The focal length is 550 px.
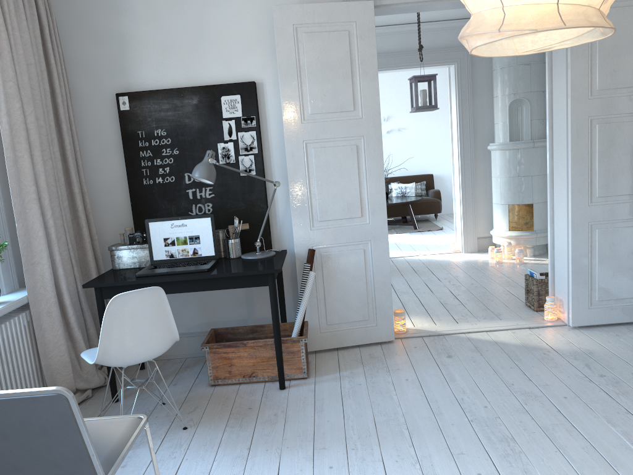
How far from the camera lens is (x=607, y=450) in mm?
2421

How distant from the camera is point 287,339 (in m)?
3.40

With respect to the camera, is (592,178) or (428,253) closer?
(592,178)

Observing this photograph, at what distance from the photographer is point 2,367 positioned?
2.88 meters

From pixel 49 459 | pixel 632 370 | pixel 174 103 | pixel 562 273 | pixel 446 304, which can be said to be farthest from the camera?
pixel 446 304

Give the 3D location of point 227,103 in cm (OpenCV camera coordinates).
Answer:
(-60, -97, 371)

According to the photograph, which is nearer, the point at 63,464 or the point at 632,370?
the point at 63,464

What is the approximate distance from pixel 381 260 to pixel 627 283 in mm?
1754

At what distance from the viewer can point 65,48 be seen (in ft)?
12.2

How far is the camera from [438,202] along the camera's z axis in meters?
9.96

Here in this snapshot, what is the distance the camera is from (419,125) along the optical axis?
10.6m

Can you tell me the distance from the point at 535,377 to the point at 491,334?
787mm

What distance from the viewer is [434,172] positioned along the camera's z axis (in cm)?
1079

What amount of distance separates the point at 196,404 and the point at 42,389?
1.75 metres

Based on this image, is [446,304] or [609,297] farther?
[446,304]

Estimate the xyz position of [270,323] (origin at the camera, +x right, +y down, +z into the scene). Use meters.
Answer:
(-0.34, 0.56, 4.03)

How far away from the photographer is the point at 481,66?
21.7ft

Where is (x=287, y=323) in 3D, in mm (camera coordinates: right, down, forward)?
(-199, 512, 3718)

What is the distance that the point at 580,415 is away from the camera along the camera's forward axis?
9.00ft

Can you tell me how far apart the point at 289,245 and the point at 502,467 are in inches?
82.4

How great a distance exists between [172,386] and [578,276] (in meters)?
2.88

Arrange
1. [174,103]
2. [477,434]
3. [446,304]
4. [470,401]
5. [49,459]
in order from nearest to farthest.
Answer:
[49,459]
[477,434]
[470,401]
[174,103]
[446,304]

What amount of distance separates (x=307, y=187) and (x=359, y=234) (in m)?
0.49
